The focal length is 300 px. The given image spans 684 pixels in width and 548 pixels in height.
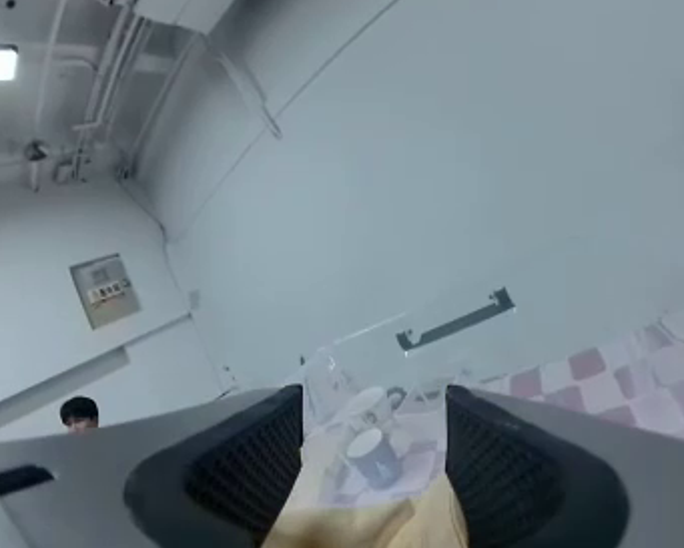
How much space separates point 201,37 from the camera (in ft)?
5.528

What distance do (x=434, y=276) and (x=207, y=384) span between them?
89.93 inches

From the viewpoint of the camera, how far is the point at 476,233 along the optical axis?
1.276 metres

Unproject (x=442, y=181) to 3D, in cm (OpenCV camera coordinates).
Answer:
(45.5, -41.8, 128.7)

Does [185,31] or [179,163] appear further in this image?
[179,163]

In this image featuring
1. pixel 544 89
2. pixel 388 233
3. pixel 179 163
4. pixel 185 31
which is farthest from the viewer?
pixel 179 163

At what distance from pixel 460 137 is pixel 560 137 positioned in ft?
1.393

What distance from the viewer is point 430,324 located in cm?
43.0

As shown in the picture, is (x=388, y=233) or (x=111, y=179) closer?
(x=388, y=233)

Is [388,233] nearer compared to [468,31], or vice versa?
[468,31]

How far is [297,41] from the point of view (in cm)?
143.8

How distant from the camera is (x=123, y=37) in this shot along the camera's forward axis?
4.634 feet

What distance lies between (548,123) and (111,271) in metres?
3.197

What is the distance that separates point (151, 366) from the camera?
7.729 ft

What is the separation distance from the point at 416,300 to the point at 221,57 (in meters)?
1.963

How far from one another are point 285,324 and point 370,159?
4.191 ft

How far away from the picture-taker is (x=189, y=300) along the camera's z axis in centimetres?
274.4

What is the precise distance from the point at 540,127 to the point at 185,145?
2.444 meters

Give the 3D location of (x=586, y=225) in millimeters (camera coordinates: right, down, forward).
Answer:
(1000, -179, 1005)

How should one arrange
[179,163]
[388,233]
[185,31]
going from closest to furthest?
1. [388,233]
2. [185,31]
3. [179,163]

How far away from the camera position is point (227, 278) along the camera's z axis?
234.8cm

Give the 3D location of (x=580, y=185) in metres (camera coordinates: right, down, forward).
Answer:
(0.957, -0.339, 0.970)

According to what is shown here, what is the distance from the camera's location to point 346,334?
1874 mm
